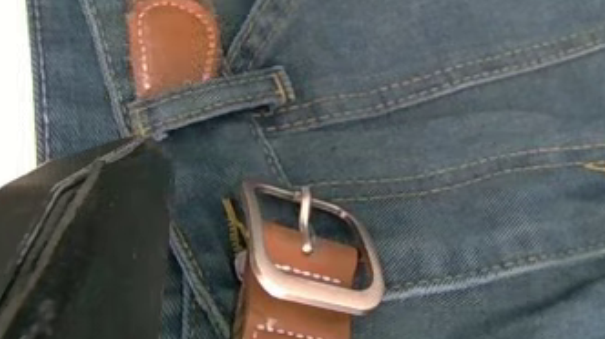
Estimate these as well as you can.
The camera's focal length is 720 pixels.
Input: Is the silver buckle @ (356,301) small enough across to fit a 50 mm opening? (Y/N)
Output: Y
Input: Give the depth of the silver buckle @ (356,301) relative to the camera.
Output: 181 mm
